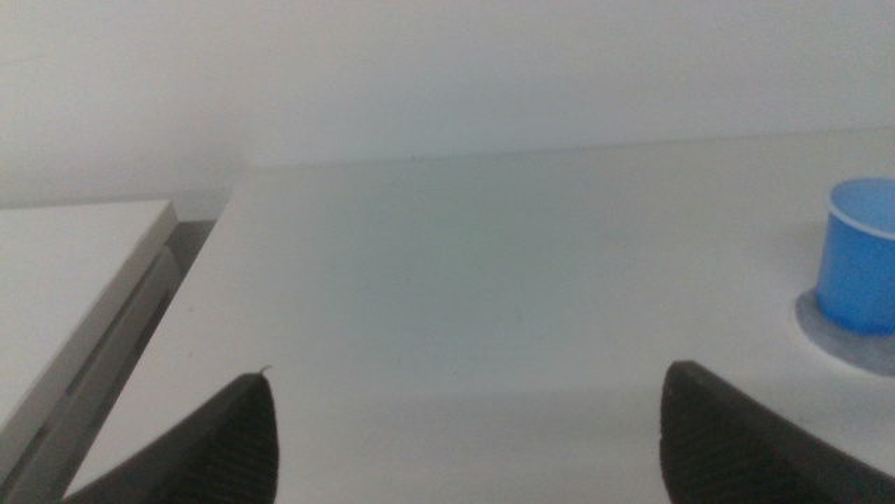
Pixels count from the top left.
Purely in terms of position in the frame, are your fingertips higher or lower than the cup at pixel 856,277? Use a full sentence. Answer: The fingertips are lower in the frame.
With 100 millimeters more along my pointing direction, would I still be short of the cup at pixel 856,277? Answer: Yes
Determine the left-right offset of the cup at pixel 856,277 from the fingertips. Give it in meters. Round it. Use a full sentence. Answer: The sideways correction needed to align the end effector with the cup at pixel 856,277 is 0.22 meters to the right.
